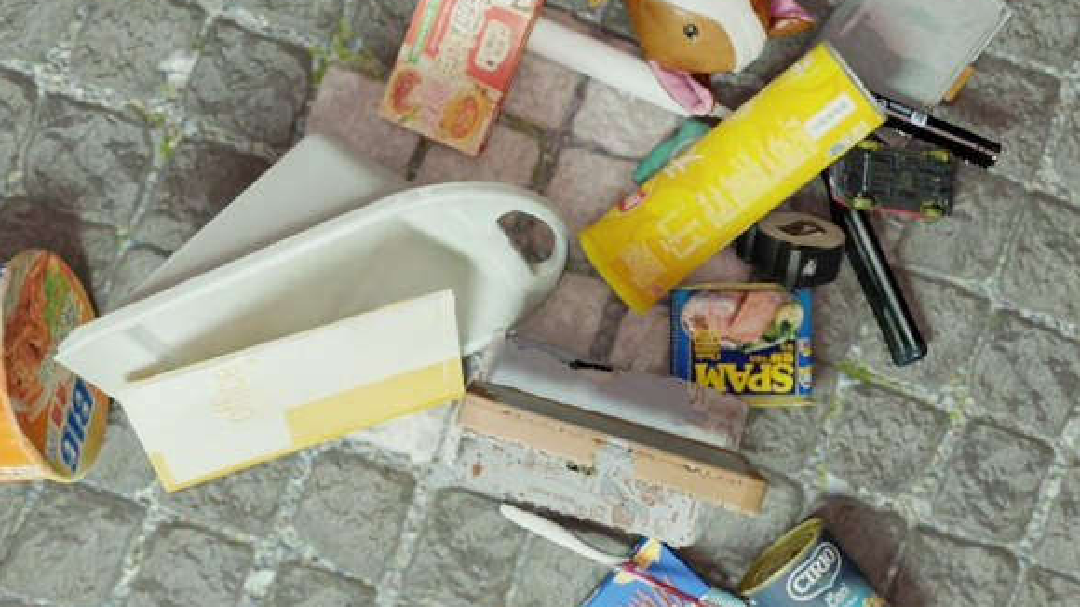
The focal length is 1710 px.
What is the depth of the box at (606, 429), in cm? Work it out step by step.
Edges: (458, 407), (766, 489)
Physical size parallel to the image plane ≈ 19.7 cm
Size in pixels = √((766 - 458)² + (489 - 407)²) = 319 px
Depth = focal length · physical size / size in pixels = 1710 · 19.7 / 319 = 105.6 cm
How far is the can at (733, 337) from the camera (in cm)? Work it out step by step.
Edges: (671, 344), (811, 344)
Physical size parallel to the image plane ≈ 9.7 cm
Size in pixels = 811 - 671 = 140 px
Depth = focal length · physical size / size in pixels = 1710 · 9.7 / 140 = 118.5 cm
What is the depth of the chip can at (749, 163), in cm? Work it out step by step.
Edges: (602, 279), (856, 77)
Physical size parallel to the image plane ≈ 21.7 cm
Size in pixels = √((856 - 602)² + (279 - 77)²) = 325 px
Depth = focal length · physical size / size in pixels = 1710 · 21.7 / 325 = 114.2 cm
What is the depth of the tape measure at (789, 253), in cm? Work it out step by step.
Edges: (733, 245), (845, 245)
Physical size parallel to the image plane ≈ 7.7 cm
Size in pixels = 845 - 733 = 112 px
Depth = focal length · physical size / size in pixels = 1710 · 7.7 / 112 = 117.6 cm
